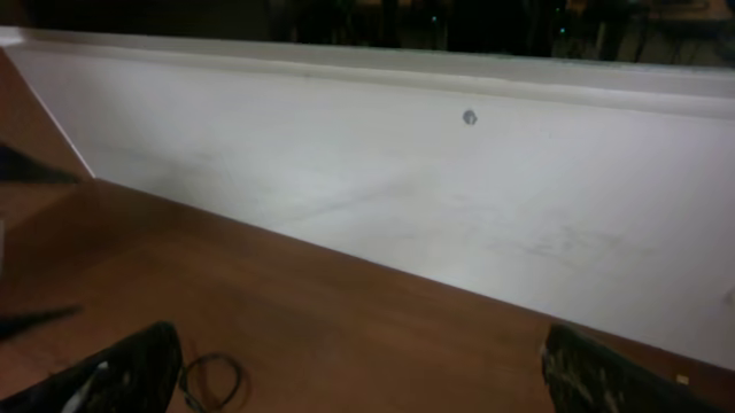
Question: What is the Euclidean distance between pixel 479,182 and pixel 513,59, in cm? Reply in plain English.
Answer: Pixel 479,182 and pixel 513,59 sit about 16.4 cm from each other.

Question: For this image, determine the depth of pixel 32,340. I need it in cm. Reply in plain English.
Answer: The picture puts pixel 32,340 at a depth of 66.0 cm.

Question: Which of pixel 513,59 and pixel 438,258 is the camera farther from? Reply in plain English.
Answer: Seen from the camera, of pixel 513,59 and pixel 438,258 the further one is pixel 438,258.

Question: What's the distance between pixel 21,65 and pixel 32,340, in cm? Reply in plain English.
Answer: As the crow flies, pixel 21,65 to pixel 32,340 is 64.7 cm.

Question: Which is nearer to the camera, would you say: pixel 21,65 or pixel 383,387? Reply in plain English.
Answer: Pixel 21,65 and pixel 383,387 differ in depth, and the closer of them is pixel 383,387.

